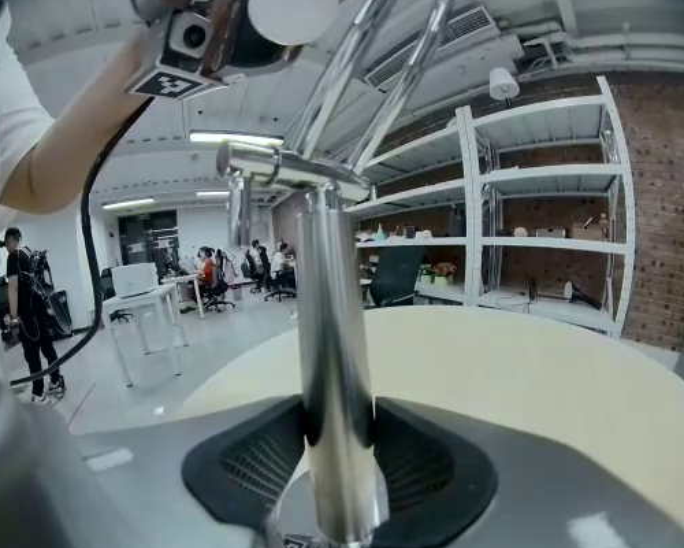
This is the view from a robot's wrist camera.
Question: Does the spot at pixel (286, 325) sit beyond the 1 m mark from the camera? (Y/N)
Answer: Y

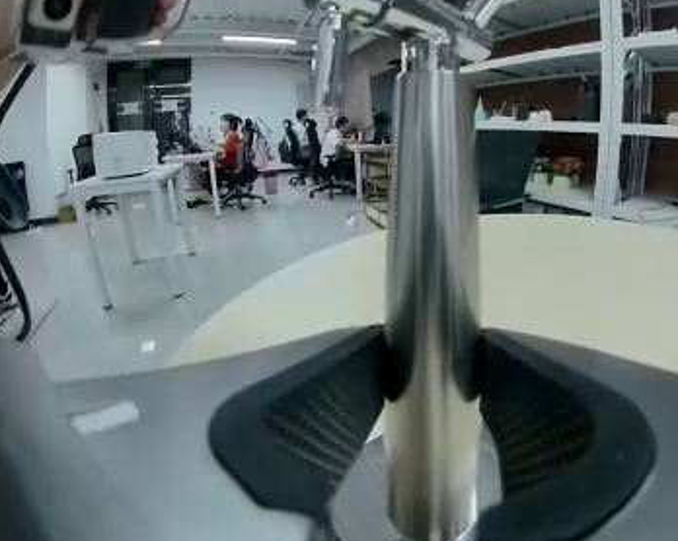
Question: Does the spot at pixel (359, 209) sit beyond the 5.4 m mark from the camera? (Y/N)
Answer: N

